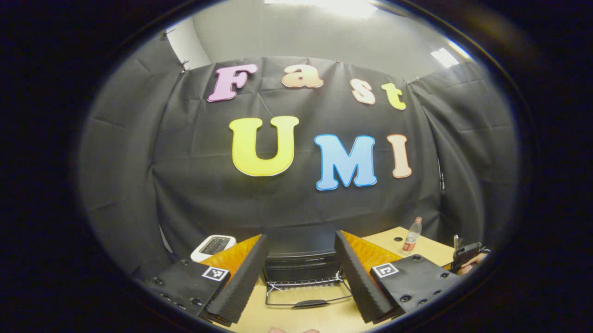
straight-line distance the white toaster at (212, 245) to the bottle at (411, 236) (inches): 32.0
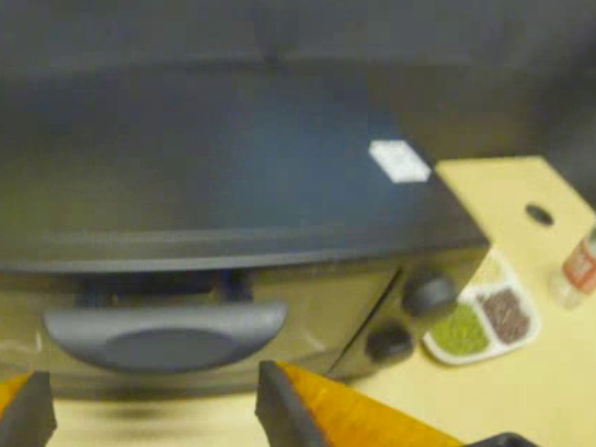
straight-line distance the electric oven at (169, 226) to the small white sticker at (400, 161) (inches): 5.9
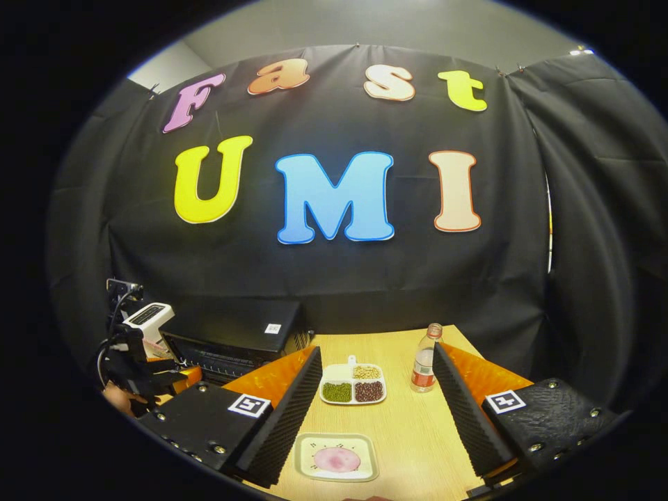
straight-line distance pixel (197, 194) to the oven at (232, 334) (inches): 19.4
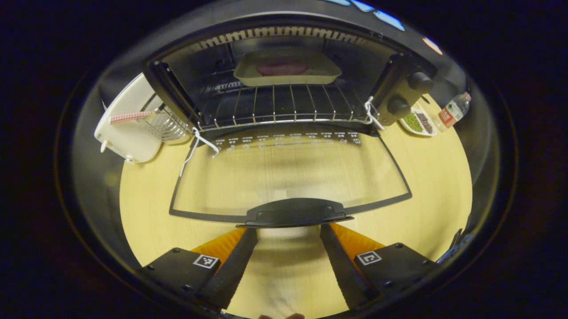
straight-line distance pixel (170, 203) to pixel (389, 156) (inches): 15.1
